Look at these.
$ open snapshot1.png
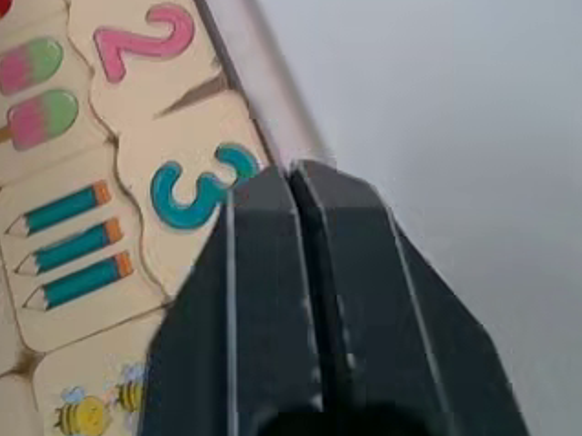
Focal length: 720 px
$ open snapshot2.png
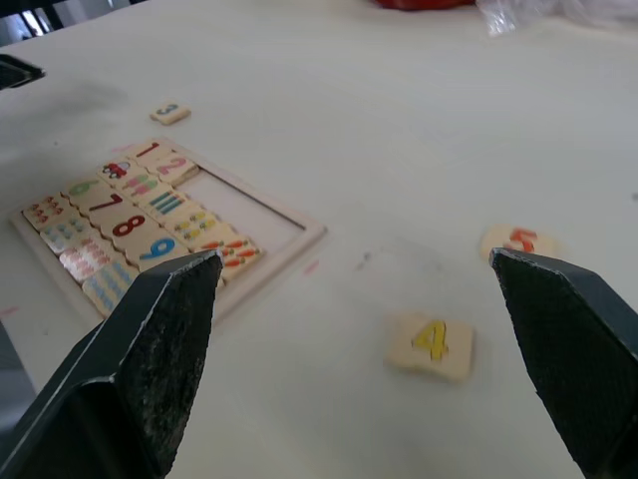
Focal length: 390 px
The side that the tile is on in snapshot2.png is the right.
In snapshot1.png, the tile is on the left.
